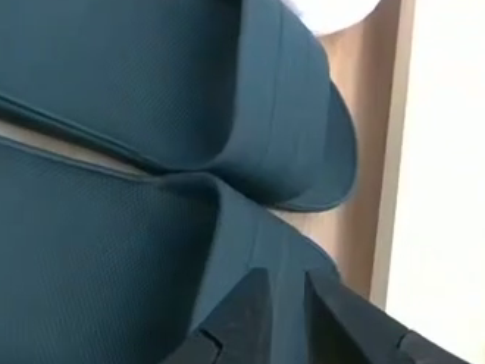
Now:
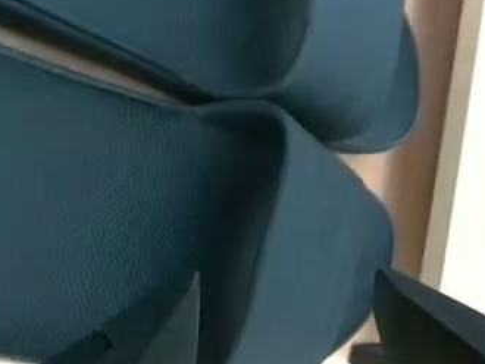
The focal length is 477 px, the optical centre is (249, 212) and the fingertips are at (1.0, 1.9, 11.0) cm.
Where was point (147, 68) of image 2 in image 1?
[117, 149]
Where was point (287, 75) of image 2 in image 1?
[221, 152]
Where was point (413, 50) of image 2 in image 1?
[352, 132]
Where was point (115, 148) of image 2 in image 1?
[88, 214]
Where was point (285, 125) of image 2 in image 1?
[220, 190]
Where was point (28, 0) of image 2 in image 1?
[19, 102]
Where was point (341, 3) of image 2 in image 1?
[266, 96]
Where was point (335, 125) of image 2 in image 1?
[273, 191]
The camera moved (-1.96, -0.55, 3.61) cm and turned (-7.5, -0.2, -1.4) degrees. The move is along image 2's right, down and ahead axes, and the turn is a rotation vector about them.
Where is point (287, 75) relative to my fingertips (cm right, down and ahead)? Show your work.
In image 1: (221, 152)
Lens distortion: small
Without the rotation = (221, 152) rotated by (7.5, 0.2, 1.4) degrees = (224, 86)
Disparity in x = 224 − 287 = -63 px
Pixels from centre = 224 − 249 = -25 px
Depth = (focal length × move right − pixels from centre × move ahead) ÷ disparity = (477 × (-1.96) − (-25) × 3.61) ÷ (-63) = (-934.92 − (-90.25)) ÷ (-63) = -844.67 ÷ (-63) = 13.4 cm
Right of the camera = (x − centre x) × depth ÷ focal length = (287 − 249) × 13.4 ÷ 477 = 1.1 cm
Down from the camera = (y − centre y) × depth ÷ focal length = (75 − 212) × 13.4 ÷ 477 = -3.8 cm
Offset = (right, down, depth) − fingertips = (1.1, -3.8, 13.4) − (1.0, 1.9, 11.0) = (0.1, -5.7, 2.4) cm
Is that point where the fingertips would close? no
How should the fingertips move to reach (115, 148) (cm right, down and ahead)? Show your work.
In image 1: (88, 214)
Lens distortion: small
Without the rotation = (88, 214) rotated by (7.5, 0.2, 1.4) degrees = (89, 147)
Disparity in x = 89 − 115 = -26 px
Pixels from centre = 89 − 249 = -160 px
Depth = (focal length × move right − pixels from centre × move ahead) ÷ disparity = (477 × (-1.96) − (-160) × 3.61) ÷ (-26) = (-934.92 − (-577.6)) ÷ (-26) = -357.32 ÷ (-26) = 13.7 cm
Right of the camera = (x − centre x) × depth ÷ focal length = (115 − 249) × 13.7 ÷ 477 = -3.8 cm
Down from the camera = (y − centre y) × depth ÷ focal length = (148 − 212) × 13.7 ÷ 477 = -1.8 cm
Offset = (right, down, depth) − fingertips = (-3.8, -1.8, 13.7) − (1.0, 1.9, 11.0) = (-4.8, -3.7, 2.7) cm
Is that point where the fingertips would close? no
